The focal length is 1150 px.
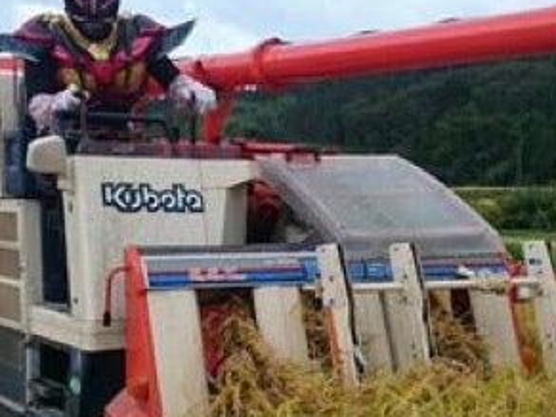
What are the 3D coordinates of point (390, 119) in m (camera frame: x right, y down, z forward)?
(3.36, -2.65, 34.22)

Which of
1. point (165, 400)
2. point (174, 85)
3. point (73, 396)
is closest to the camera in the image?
point (165, 400)

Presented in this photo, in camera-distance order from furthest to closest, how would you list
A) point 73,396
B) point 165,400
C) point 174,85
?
1. point 174,85
2. point 73,396
3. point 165,400

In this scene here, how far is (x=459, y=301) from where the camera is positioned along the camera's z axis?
17.4 ft

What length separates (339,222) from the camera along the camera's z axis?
5.03 meters

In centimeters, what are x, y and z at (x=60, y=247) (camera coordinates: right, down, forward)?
(-109, 20, 596)

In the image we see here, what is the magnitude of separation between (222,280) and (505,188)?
38817 mm

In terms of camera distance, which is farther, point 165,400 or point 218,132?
point 218,132

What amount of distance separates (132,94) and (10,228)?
3.08 ft

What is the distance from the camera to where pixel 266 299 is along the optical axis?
4.60 meters

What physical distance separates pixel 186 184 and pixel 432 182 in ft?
3.99

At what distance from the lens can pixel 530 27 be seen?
428cm

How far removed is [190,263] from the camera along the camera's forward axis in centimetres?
462

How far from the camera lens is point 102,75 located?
19.8 ft

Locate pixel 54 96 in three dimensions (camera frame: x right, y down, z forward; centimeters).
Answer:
(-109, -54, 579)

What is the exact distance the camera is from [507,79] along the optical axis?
55.5 meters

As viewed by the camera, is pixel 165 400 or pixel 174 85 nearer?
pixel 165 400

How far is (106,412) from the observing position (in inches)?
185

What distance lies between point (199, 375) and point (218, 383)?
0.11 meters

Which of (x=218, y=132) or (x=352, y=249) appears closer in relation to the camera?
(x=352, y=249)

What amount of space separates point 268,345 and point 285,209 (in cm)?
149

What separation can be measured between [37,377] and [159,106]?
161 cm

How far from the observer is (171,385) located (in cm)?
433
